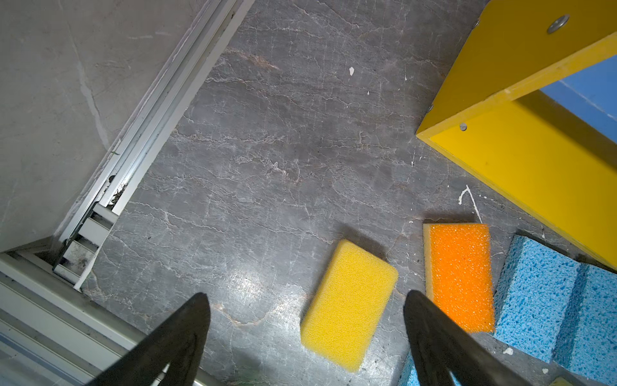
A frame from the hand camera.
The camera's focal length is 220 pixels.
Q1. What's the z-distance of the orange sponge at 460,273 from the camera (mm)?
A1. 248 mm

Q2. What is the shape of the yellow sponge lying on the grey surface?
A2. The yellow sponge is roughly rectangular with rounded corners.

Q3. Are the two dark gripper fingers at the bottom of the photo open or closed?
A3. The gripper fingers are open, with a gap between them.

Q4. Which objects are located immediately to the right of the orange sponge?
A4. Blue sponges

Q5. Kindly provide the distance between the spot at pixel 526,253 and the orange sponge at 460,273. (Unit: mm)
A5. 90 mm

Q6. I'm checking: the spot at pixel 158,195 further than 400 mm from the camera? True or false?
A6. False

